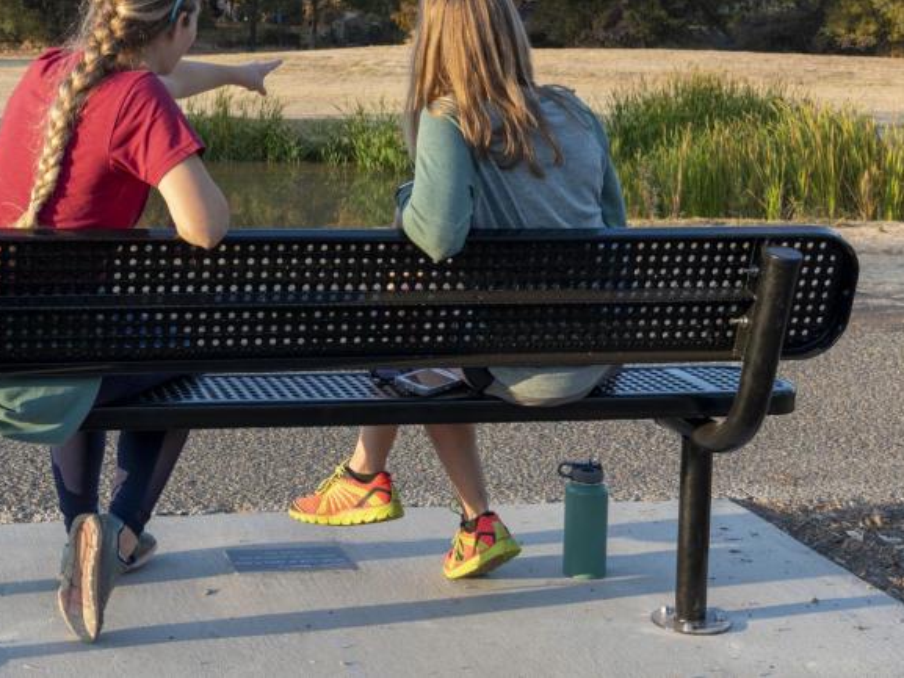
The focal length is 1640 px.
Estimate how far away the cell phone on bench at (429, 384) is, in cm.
386.9
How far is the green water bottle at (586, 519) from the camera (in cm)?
422.3
